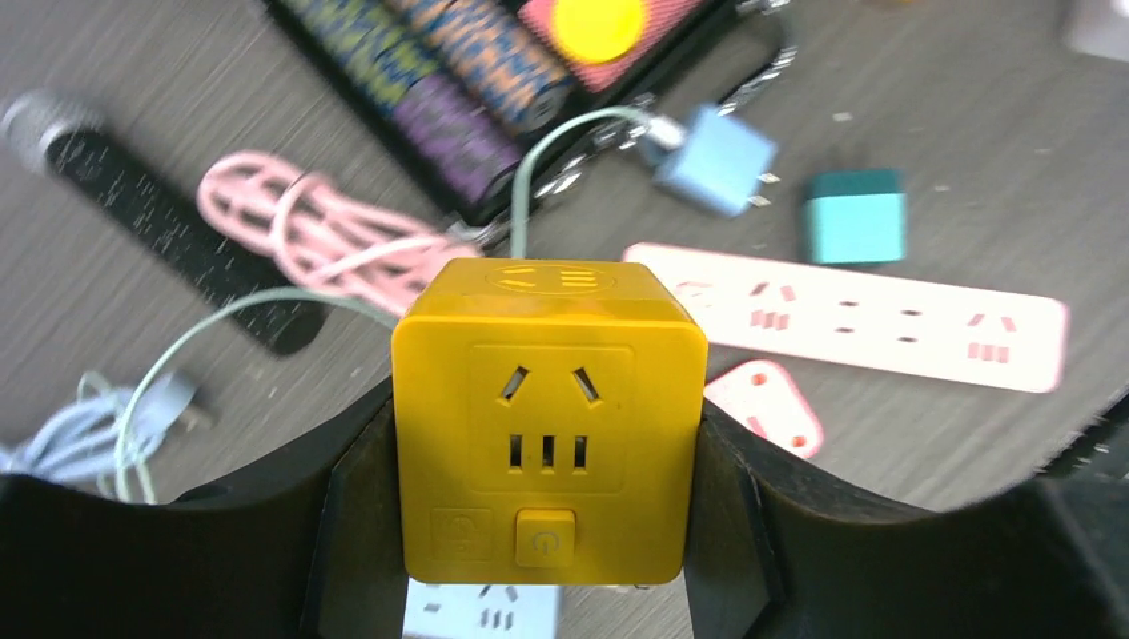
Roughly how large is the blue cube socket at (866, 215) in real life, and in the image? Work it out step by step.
Real size ≈ 4.5 cm
Opposite edges: (806, 219), (905, 214)
Size in pixels = √((905 − 806)² + (219 − 214)²) = 99 px
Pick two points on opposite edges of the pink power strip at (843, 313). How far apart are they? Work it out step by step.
Real size ≈ 4.4 cm
Opposite edges: (836, 363), (849, 272)
Size in pixels = √((849 − 836)² + (363 − 272)²) = 92 px
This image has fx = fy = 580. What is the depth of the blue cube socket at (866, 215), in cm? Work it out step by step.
Depth = focal length × real size ÷ size in pixels = 580 × 4.5 ÷ 99 = 26.4 cm
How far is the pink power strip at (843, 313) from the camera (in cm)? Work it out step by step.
Depth = focal length × real size ÷ size in pixels = 580 × 4.4 ÷ 92 = 27.7 cm
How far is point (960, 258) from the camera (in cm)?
29.1
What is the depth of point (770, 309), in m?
0.28
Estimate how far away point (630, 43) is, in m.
0.29
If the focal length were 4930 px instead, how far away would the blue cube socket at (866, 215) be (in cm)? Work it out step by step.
Depth = focal length × real size ÷ size in pixels = 4930 × 4.5 ÷ 99 = 224.1 cm
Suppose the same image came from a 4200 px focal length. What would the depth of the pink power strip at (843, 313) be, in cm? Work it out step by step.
Depth = focal length × real size ÷ size in pixels = 4200 × 4.4 ÷ 92 = 200.9 cm
